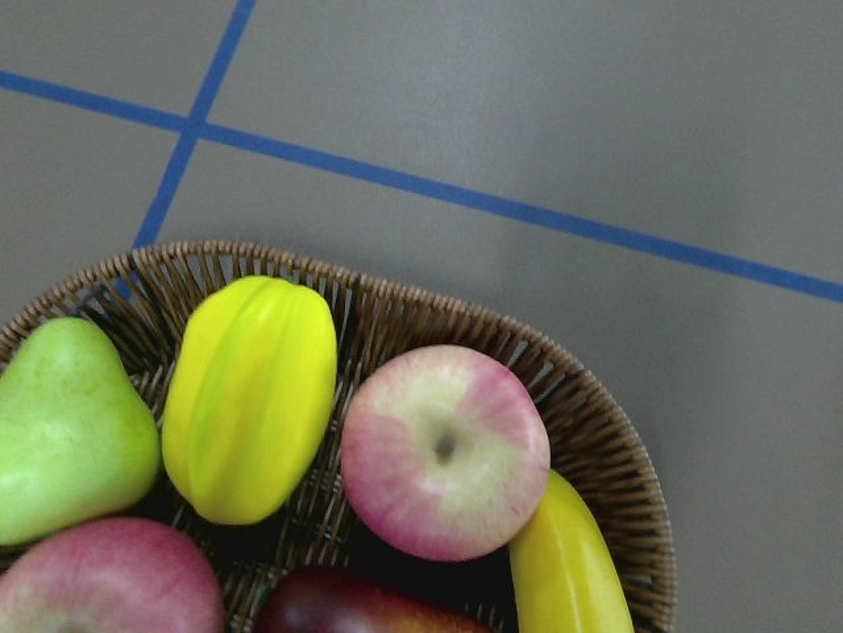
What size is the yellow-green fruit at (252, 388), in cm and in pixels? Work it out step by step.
Real size ≈ 9.6 cm
Endpoints: (217, 521), (282, 280)
Size in pixels = √((282 - 217)² + (521 - 280)²) = 250 px
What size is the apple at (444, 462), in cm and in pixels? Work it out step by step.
Real size ≈ 7.9 cm
Endpoints: (444, 344), (444, 561)
Size in pixels = 561 - 344 = 217 px
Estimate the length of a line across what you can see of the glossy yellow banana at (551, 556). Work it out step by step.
Real size ≈ 3.7 cm
Endpoints: (510, 562), (606, 549)
Size in pixels = √((606 - 510)² + (562 - 549)²) = 97 px
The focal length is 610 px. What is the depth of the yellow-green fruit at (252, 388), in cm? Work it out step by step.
Distance from the camera = focal length × real size / size in pixels = 610 × 9.6 / 250 = 23.4 cm
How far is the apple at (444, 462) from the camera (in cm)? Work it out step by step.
Distance from the camera = focal length × real size / size in pixels = 610 × 7.9 / 217 = 22.2 cm
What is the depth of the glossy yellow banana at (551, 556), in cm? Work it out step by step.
Distance from the camera = focal length × real size / size in pixels = 610 × 3.7 / 97 = 23.3 cm
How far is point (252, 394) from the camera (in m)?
0.22
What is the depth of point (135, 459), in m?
0.24
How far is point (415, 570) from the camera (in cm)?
26.8
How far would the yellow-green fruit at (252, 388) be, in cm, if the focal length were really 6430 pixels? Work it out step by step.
Distance from the camera = focal length × real size / size in pixels = 6430 × 9.6 / 250 = 246.9 cm
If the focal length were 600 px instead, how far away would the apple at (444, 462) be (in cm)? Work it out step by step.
Distance from the camera = focal length × real size / size in pixels = 600 × 7.9 / 217 = 21.8 cm
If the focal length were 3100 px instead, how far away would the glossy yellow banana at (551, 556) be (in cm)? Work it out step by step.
Distance from the camera = focal length × real size / size in pixels = 3100 × 3.7 / 97 = 118.2 cm
